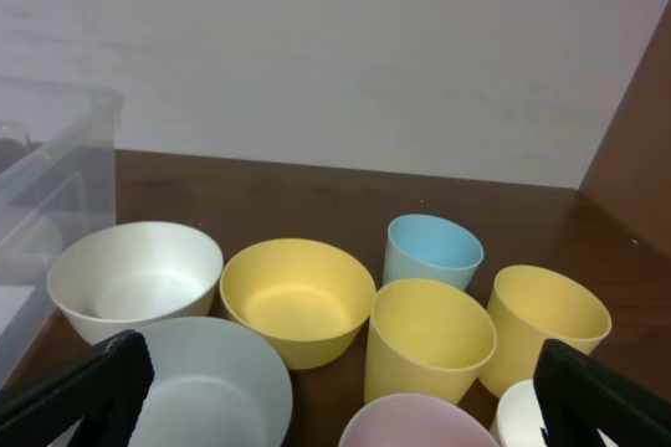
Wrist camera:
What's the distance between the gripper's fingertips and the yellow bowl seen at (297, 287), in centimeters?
I'd put it at 27.5 cm.
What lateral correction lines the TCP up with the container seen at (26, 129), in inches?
10.9 in left, approximately.
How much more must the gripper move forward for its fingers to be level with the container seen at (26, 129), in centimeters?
28.2 cm ahead.
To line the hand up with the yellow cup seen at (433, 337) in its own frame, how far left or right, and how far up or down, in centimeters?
In the gripper frame, pointing the fingers straight at the yellow cup seen at (433, 337) calls for a shift of 6.7 cm right and 12.0 cm down.
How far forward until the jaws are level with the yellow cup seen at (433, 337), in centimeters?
The yellow cup seen at (433, 337): 15.2 cm.
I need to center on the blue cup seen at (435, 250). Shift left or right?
From what I can see, right.
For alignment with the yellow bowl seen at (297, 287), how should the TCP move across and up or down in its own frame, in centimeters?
Move the gripper 3.7 cm left and 13.5 cm down.
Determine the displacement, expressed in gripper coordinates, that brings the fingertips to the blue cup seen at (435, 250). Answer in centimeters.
In the end effector's own frame, reaching the blue cup seen at (435, 250) takes a move of 8.5 cm right, 9.8 cm down and 24.0 cm forward.
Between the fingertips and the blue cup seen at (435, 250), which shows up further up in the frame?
The blue cup seen at (435, 250) is further up in the frame.
